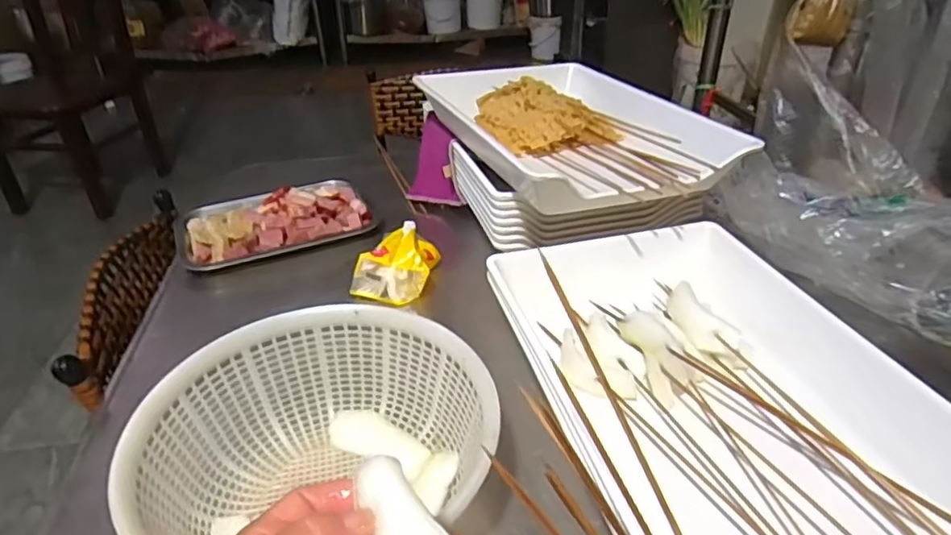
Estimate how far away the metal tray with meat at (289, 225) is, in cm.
82.3
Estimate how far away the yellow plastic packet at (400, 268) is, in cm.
69.6
